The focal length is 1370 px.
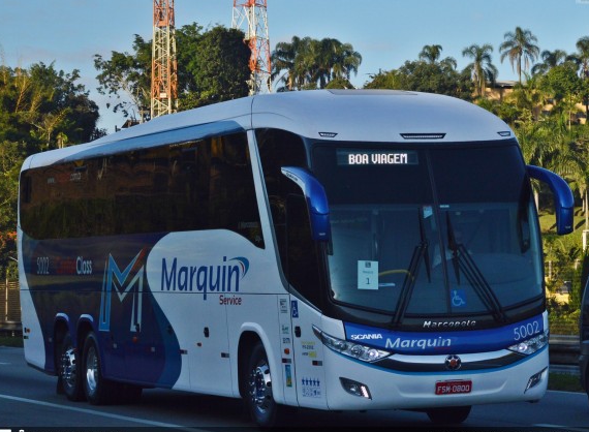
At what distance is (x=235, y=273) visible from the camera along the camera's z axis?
1607 centimetres

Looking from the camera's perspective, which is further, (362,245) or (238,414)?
(238,414)

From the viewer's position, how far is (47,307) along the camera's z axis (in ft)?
75.3

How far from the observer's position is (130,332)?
19433 mm

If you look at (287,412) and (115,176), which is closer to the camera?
(287,412)

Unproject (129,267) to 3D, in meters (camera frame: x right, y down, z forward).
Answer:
(-2.34, 0.73, 19.54)

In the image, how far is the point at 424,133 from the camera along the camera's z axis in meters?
14.5

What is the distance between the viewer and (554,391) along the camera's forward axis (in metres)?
22.2

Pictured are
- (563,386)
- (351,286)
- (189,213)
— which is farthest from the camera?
(563,386)

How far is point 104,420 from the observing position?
17.6 m

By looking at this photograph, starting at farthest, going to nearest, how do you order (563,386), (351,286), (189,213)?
(563,386) → (189,213) → (351,286)

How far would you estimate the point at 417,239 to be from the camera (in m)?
14.0

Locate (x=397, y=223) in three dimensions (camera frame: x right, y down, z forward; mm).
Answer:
(1048, 79, 13995)

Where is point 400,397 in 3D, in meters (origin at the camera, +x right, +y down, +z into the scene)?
(1.05, 1.79, 13.56)

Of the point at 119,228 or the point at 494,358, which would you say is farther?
the point at 119,228

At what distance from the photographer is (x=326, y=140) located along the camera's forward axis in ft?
47.1

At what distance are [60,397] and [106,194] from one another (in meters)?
3.59

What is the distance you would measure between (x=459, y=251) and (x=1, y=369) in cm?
1776

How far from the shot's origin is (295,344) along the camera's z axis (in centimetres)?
1440

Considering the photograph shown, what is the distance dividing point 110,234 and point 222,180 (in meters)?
4.37

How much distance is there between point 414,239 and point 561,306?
37331 mm

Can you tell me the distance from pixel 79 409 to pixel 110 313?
63.0 inches

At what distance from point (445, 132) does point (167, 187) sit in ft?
16.0
